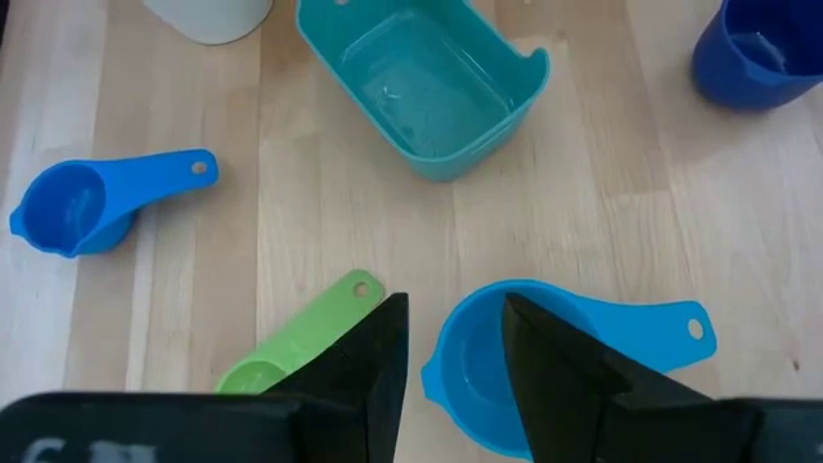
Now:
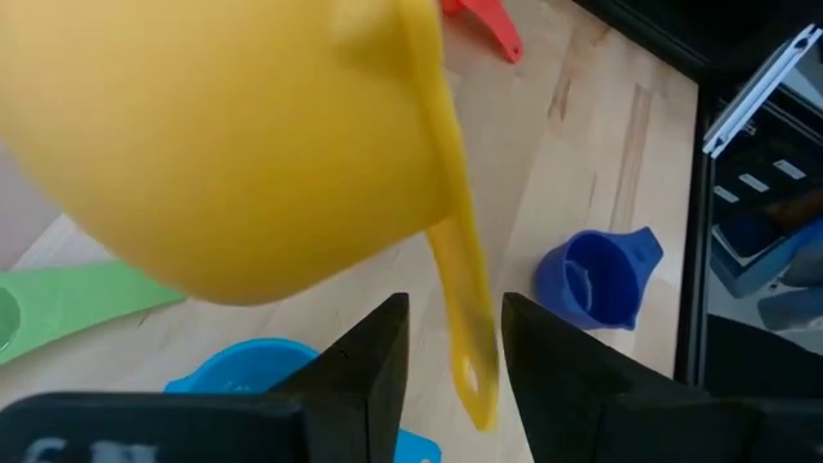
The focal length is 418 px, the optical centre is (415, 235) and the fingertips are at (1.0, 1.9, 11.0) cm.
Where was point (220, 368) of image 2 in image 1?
[454, 334]
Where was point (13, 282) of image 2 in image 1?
[264, 353]
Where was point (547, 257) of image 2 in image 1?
[698, 48]
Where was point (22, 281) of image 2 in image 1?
[268, 349]
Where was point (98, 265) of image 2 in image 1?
[309, 306]
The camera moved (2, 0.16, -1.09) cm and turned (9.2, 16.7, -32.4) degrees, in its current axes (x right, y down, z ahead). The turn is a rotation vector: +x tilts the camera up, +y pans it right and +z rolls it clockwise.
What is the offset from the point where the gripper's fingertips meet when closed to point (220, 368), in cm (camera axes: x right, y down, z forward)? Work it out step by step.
Match in image 1: (454, 334)
Lens distortion: small
Corrected for the turn = (454, 334) rotated by (-9.2, -16.7, 32.4) degrees = (251, 381)
Parallax in x = 251 - 220 = 31 px
Pixels from centre = 251 - 415 = -164 px
Depth = (focal length × move right - pixels from centre × move ahead) / parallax = (418 × 2 - (-164) × (-1.09)) / 31 = (836 - 178.76) / 31 = 657.24 / 31 = 21.2 cm
Right of the camera = (x - centre x) × depth / focal length = (220 - 415) × 21.2 / 418 = -9.9 cm
Down from the camera = (y - centre y) × depth / focal length = (368 - 235) × 21.2 / 418 = 6.7 cm
Offset = (right, down, depth) - fingertips = (-9.9, 6.7, 21.2) - (1.0, 1.9, 11.0) = (-10.9, 4.8, 10.2) cm
Between the fingers? no
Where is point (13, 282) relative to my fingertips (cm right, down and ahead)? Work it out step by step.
Match in image 1: (264, 353)
Lens distortion: small, but the parallax is too slight for a reliable depth
Estimated depth ≈ 22.3 cm
Right of the camera ≈ -21.8 cm
Down from the camera ≈ 2.5 cm
Offset = (right, down, depth) - fingertips = (-21.8, 2.5, 22.3) - (1.0, 1.9, 11.0) = (-22.8, 0.6, 11.3) cm
Between the fingers? no
